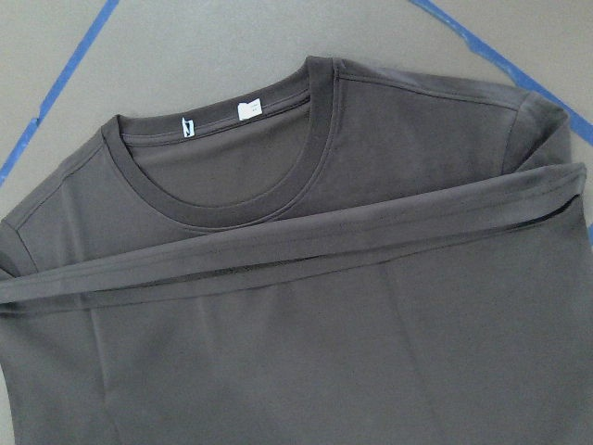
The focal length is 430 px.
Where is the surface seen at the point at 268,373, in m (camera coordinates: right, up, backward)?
(-0.023, -0.118, -0.334)

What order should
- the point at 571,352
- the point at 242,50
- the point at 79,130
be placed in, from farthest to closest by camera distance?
the point at 79,130 → the point at 242,50 → the point at 571,352

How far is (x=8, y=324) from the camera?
1.313 feet

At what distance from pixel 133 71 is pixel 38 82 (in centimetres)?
9.5

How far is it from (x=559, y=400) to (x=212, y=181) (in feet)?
0.967

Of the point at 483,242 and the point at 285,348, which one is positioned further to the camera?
the point at 285,348

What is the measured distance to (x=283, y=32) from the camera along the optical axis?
0.329 m

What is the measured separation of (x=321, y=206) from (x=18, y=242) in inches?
11.22

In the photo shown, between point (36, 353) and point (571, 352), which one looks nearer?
point (571, 352)

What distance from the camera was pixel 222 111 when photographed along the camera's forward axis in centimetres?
34.2

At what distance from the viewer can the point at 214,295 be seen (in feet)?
1.137

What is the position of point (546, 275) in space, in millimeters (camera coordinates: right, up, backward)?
(170, -37, -293)

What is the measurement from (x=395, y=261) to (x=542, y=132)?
132 mm

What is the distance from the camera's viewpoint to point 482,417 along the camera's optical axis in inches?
11.78

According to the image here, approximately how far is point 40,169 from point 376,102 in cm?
30.0

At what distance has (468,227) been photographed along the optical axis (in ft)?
0.981

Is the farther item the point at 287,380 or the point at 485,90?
the point at 287,380

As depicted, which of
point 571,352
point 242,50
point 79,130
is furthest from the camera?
point 79,130

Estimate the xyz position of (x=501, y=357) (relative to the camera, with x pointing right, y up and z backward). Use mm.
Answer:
(142, -95, -298)

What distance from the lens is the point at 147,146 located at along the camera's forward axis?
35.8 cm

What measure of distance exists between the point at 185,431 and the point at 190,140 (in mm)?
240

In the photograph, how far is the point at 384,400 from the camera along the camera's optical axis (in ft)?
1.034

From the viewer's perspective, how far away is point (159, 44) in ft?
1.160
